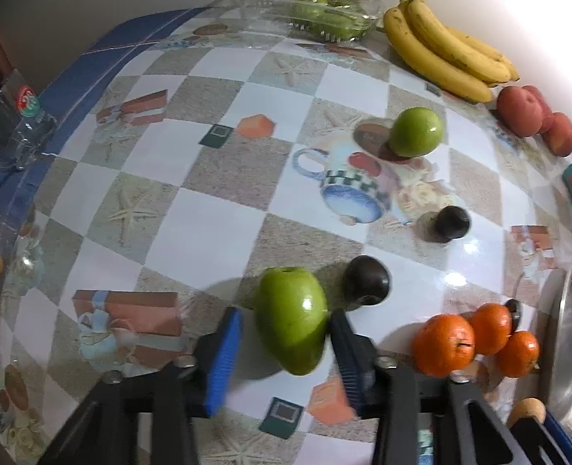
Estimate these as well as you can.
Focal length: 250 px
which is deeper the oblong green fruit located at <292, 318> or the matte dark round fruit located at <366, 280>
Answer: matte dark round fruit
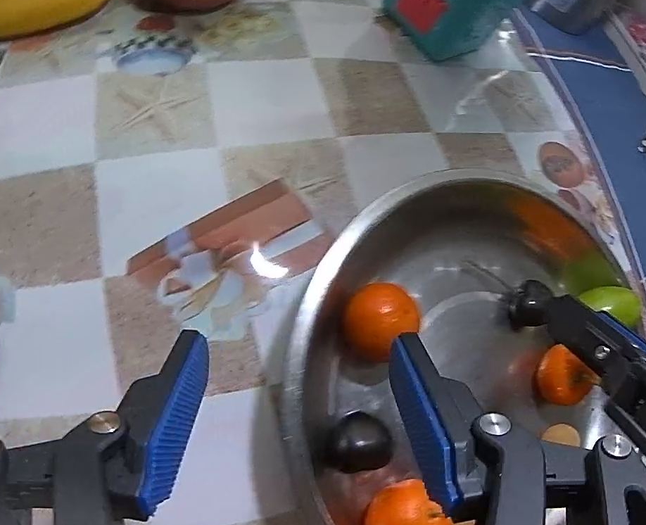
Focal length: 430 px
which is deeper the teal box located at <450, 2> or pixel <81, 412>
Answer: teal box located at <450, 2>
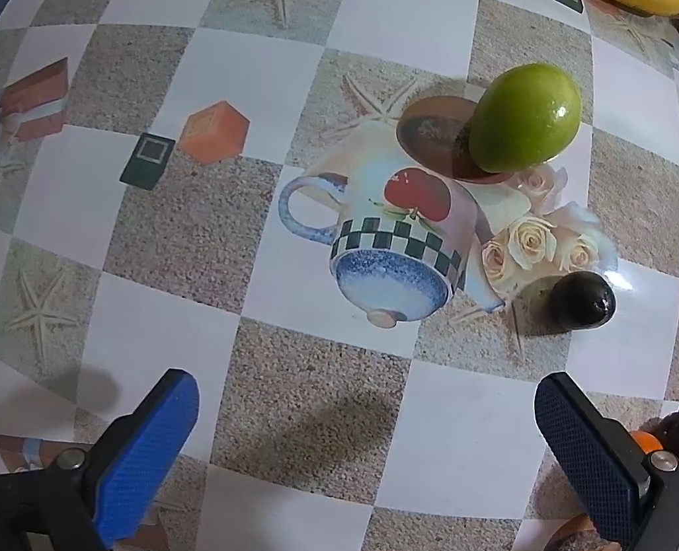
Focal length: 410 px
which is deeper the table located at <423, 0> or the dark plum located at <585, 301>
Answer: table
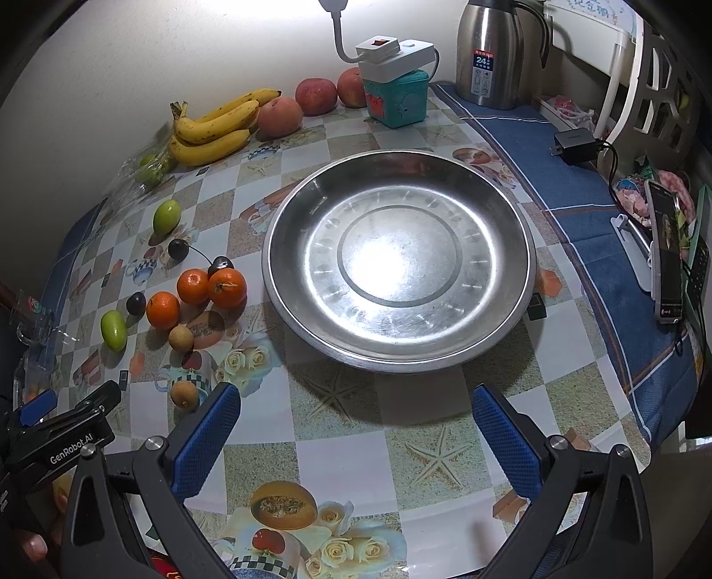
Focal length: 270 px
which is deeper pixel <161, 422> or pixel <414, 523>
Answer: pixel <161, 422>
